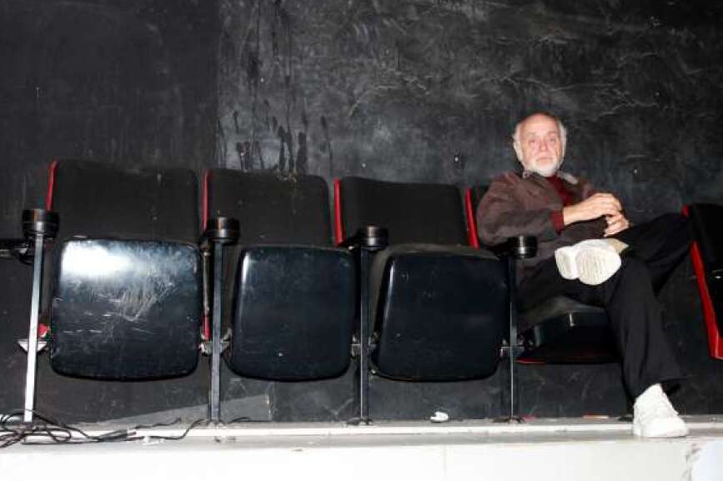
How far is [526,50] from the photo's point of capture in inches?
123

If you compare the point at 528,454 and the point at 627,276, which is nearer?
the point at 528,454

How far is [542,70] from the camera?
3.12m

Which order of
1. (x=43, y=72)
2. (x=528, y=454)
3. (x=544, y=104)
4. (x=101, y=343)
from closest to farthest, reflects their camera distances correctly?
(x=528, y=454) → (x=101, y=343) → (x=43, y=72) → (x=544, y=104)

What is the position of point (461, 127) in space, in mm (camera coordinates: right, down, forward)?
(380, -430, 2987)

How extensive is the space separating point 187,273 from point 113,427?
0.42m

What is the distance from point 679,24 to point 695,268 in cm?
120

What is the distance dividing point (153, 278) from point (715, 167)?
93.8 inches

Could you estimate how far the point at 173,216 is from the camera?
2.45 metres

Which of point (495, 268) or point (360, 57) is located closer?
point (495, 268)

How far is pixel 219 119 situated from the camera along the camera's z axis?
2.75 metres

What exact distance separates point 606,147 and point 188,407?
187 cm

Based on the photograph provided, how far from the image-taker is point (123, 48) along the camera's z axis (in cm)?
271

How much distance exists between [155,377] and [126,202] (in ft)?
2.17

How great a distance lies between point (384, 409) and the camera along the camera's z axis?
8.79 ft

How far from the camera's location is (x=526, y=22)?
3133 millimetres

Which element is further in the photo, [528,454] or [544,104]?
[544,104]

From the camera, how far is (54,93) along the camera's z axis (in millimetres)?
2611

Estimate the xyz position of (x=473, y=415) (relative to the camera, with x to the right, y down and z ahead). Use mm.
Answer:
(392, 614, 2763)

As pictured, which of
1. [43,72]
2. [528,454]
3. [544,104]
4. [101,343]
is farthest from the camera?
[544,104]

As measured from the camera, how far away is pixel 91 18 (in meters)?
2.70

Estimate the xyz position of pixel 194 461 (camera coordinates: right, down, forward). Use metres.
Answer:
(-0.29, 0.39, 1.38)

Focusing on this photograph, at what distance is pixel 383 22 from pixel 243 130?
27.4 inches
